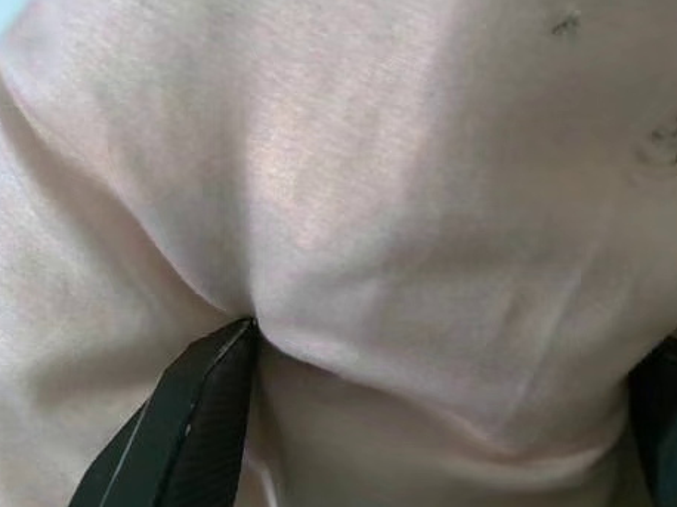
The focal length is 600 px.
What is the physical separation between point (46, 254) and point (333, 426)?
5.1 centimetres

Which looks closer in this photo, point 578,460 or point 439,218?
point 439,218

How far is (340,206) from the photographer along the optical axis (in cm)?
6.8

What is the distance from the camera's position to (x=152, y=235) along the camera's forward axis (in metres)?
0.089

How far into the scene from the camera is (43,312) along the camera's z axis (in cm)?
9.9

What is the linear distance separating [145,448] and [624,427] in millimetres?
69

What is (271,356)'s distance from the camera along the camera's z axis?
0.321 feet

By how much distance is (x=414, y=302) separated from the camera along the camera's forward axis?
2.77 inches

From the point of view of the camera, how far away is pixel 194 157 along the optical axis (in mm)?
79

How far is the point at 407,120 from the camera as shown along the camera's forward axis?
0.062 meters

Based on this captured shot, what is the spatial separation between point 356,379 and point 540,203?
0.120ft

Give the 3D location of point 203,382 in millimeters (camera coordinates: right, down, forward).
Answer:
(-18, 17, 82)

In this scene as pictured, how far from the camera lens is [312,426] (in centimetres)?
9.6

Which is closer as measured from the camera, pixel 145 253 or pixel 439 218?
pixel 439 218

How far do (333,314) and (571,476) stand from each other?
4.6cm

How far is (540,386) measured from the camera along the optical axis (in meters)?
0.076

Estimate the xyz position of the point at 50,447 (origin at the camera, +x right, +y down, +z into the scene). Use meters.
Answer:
(-0.048, 0.033, 0.105)

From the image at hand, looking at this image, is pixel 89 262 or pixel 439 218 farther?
pixel 89 262

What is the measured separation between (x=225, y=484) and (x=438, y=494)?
0.107ft

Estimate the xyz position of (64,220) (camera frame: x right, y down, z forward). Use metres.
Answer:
(-0.040, -0.005, 0.093)

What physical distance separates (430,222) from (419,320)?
0.56 inches
